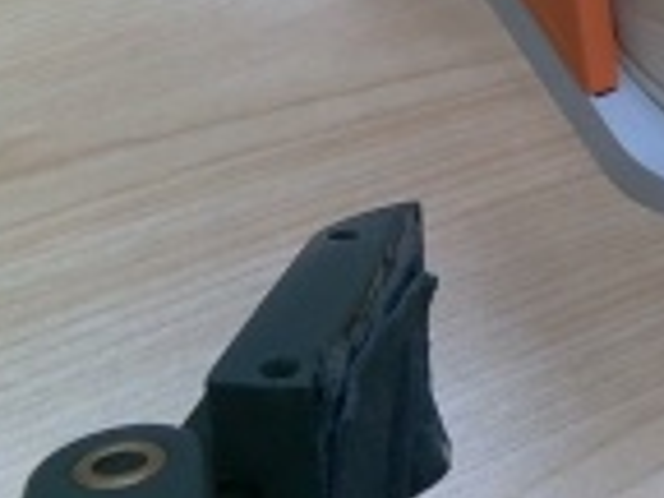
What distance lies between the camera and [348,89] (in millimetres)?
211

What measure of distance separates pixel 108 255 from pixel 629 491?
0.103m

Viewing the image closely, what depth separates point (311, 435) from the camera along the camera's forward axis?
75 mm

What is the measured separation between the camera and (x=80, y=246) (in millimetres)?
198

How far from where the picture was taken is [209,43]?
21.7cm

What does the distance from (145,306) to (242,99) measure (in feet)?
0.154

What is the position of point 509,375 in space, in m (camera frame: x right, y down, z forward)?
(0.033, 0.023, 0.183)

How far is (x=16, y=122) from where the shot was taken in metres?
0.210

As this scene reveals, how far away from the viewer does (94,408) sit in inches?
7.23

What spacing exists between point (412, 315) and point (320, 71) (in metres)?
0.126

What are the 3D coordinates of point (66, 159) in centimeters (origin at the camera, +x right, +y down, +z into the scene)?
(-4.7, -1.7, 20.6)

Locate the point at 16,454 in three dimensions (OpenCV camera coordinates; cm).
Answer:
(-5.0, 3.4, 18.1)

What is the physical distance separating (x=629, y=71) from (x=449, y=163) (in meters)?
0.041

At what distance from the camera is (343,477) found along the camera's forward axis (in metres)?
0.077

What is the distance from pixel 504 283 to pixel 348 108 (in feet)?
0.162

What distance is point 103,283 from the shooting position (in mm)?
194

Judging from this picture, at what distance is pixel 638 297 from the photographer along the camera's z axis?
188 millimetres
